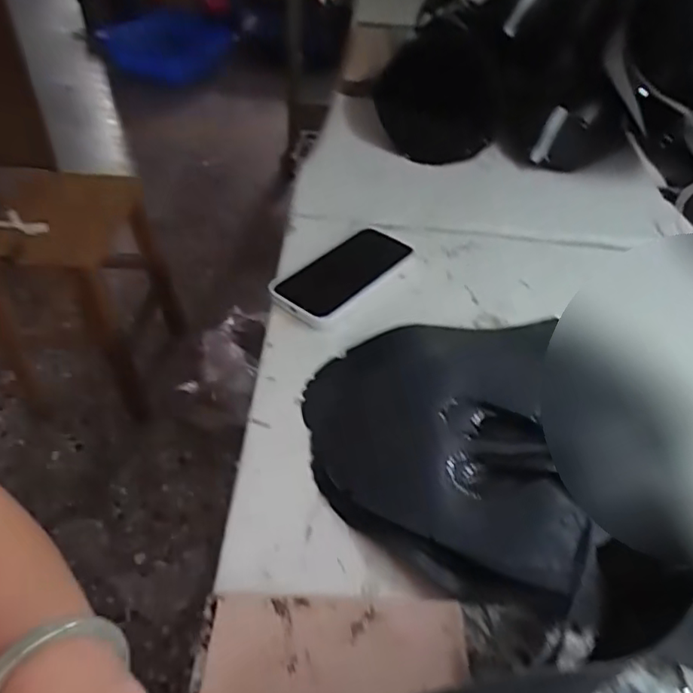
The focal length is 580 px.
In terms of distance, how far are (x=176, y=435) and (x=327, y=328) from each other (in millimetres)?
946

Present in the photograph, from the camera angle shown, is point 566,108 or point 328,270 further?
point 566,108

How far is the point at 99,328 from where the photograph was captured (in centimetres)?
140.2

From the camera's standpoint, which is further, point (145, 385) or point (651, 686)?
point (145, 385)

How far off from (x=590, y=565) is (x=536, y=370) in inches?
7.81

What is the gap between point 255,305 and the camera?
1989 mm

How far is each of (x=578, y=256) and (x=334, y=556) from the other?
45.4 cm

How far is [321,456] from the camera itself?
1.503 feet

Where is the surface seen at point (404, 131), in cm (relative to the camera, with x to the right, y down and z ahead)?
(10.9, -40.2, 109.0)

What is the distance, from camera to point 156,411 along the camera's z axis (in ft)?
4.677

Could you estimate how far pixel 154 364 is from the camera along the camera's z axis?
4.778 ft

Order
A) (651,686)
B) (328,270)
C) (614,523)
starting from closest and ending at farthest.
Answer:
(651,686) → (614,523) → (328,270)

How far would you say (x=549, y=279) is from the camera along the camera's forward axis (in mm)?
651

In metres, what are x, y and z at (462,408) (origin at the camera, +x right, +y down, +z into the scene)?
(0.096, 0.051, 0.483)

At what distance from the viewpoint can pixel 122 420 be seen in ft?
4.878

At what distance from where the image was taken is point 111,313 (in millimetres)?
1388

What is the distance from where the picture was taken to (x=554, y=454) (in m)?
0.447

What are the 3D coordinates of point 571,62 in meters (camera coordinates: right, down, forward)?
(0.319, -0.403, 0.829)

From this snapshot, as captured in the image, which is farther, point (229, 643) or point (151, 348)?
point (151, 348)

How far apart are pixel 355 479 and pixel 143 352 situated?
1128 mm

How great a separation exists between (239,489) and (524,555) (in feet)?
0.678

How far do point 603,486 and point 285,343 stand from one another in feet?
0.958

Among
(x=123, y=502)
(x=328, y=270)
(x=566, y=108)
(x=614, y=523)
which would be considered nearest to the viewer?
(x=614, y=523)
